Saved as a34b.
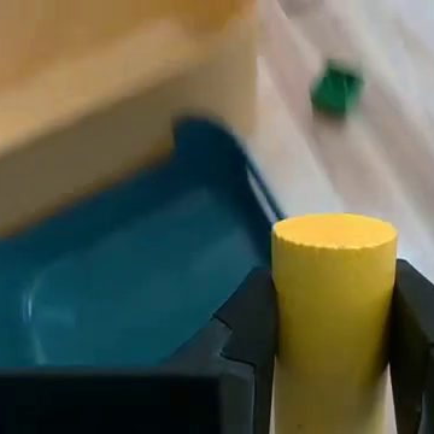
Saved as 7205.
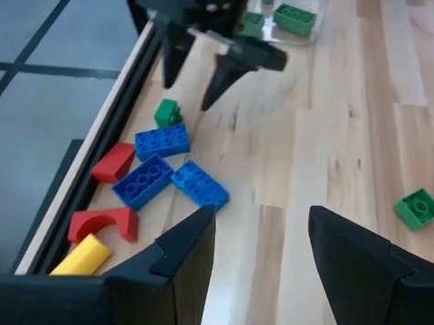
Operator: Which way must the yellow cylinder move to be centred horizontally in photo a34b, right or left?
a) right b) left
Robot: b
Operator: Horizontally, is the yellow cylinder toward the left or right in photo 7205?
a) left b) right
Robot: a
